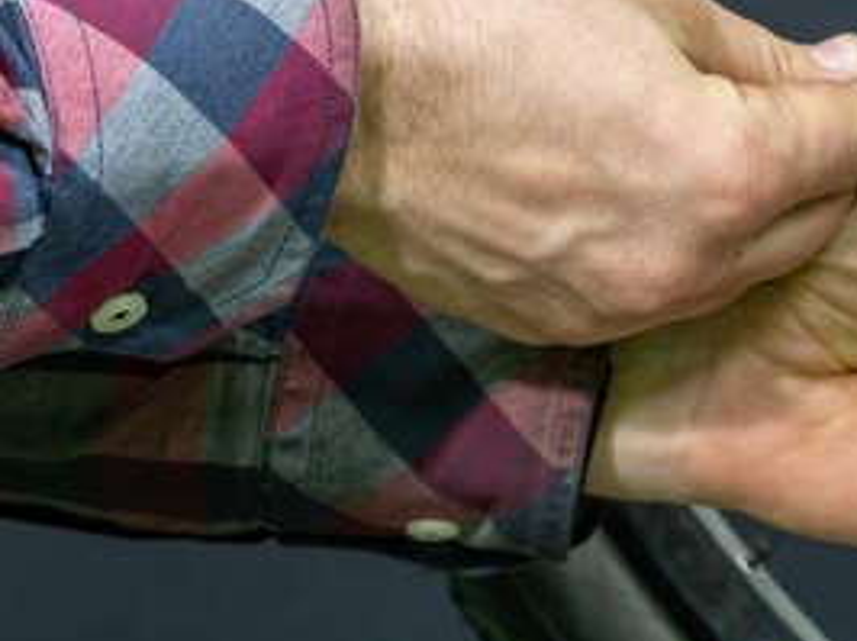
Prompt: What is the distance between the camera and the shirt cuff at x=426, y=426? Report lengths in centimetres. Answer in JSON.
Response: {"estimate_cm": 130}

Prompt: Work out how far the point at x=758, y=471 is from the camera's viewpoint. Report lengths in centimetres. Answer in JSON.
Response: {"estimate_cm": 127}

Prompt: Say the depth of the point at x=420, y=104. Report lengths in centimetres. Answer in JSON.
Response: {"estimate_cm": 119}

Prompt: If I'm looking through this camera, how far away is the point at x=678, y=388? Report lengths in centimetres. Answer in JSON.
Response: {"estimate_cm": 129}

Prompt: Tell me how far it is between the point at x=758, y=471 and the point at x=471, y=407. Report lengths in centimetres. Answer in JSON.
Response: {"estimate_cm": 7}

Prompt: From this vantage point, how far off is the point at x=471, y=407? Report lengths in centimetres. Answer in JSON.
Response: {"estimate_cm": 129}

